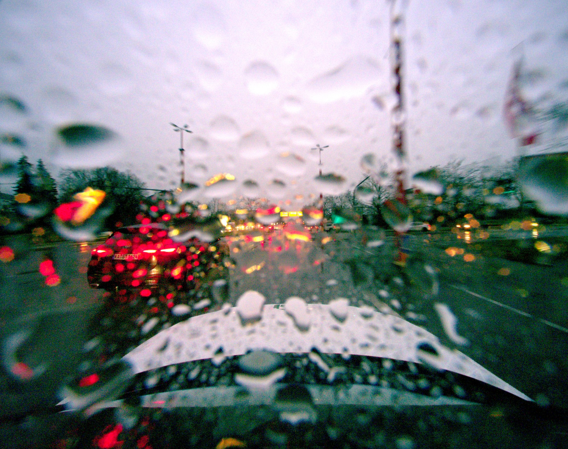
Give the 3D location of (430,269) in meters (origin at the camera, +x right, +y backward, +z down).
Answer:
(4.65, -6.96, 1.48)

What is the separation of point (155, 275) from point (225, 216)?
2408 centimetres

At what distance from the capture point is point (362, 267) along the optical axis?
7.13m

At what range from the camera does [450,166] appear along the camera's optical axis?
3437 cm

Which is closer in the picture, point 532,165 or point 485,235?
point 485,235

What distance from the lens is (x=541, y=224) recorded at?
3208cm

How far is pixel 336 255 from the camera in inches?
424

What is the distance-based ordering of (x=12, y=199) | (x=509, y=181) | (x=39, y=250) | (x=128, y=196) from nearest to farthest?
(x=39, y=250) < (x=509, y=181) < (x=128, y=196) < (x=12, y=199)

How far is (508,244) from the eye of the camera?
458 inches

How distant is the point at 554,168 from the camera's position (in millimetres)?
10121

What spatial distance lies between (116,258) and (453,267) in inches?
365

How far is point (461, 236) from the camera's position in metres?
6.81

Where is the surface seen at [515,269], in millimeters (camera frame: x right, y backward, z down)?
(7107, -6628, 1440)

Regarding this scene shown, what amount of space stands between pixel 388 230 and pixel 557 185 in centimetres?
1098

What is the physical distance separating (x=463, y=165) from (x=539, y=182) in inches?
1169

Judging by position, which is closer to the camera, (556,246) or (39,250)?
(39,250)

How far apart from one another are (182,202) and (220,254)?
19.4m

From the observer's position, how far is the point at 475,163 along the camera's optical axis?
32.9 metres

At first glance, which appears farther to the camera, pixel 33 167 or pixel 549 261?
pixel 33 167

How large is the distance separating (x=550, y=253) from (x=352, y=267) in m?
8.10

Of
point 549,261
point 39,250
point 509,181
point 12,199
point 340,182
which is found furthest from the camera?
point 12,199

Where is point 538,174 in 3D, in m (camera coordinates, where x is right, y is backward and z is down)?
(12.14, -10.28, -2.33)

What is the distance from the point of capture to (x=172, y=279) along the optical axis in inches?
160
